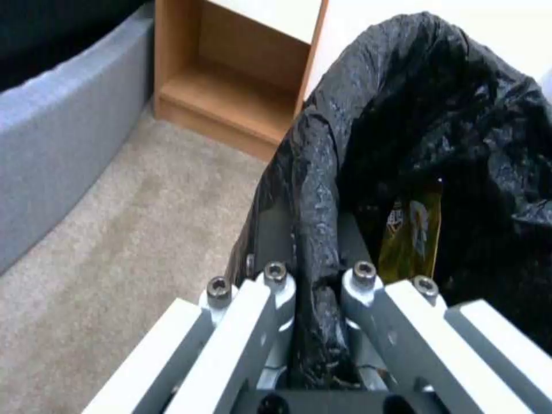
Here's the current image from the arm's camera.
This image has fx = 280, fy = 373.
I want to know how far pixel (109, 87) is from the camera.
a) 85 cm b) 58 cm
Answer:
b)
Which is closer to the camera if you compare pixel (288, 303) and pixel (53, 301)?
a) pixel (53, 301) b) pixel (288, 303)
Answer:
b)
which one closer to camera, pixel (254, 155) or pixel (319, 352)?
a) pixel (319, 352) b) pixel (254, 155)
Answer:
a)
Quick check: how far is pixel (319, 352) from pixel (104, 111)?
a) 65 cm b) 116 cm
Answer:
a)
